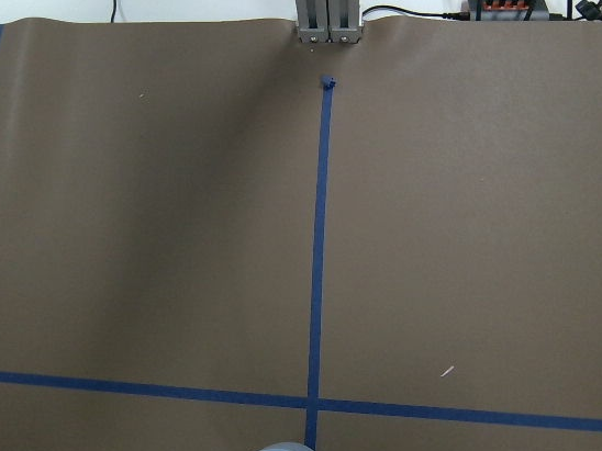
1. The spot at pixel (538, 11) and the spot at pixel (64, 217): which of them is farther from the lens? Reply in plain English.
Of the pair the spot at pixel (538, 11) and the spot at pixel (64, 217), the one farther out is the spot at pixel (538, 11).
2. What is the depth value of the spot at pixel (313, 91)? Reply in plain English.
Relative to the camera, the spot at pixel (313, 91) sits at a depth of 54.2 centimeters.
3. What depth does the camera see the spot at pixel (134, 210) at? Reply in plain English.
The estimated depth of the spot at pixel (134, 210) from the camera is 52.8 centimeters.
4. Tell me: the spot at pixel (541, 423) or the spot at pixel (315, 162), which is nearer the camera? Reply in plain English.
Out of the spot at pixel (541, 423) and the spot at pixel (315, 162), closest to the camera is the spot at pixel (541, 423).
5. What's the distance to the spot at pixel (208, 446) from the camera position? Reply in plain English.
The range from the camera to the spot at pixel (208, 446) is 46.1 centimeters.
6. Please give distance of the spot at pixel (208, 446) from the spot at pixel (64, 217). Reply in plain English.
Going straight from the spot at pixel (208, 446) to the spot at pixel (64, 217) covers 27.6 centimeters.
